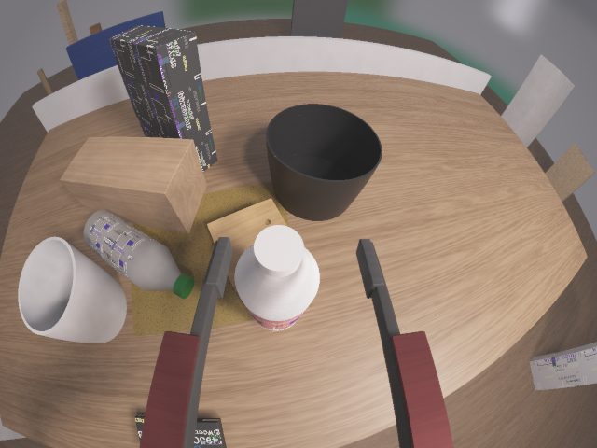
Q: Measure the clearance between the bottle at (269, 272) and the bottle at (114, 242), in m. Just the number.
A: 0.071
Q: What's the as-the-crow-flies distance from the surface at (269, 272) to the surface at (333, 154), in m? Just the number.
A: 0.332
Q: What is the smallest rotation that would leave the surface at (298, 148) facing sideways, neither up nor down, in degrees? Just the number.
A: 8
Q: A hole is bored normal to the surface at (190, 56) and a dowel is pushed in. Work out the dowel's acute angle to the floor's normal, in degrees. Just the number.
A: 90
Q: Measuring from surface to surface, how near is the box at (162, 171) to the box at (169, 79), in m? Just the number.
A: 0.010
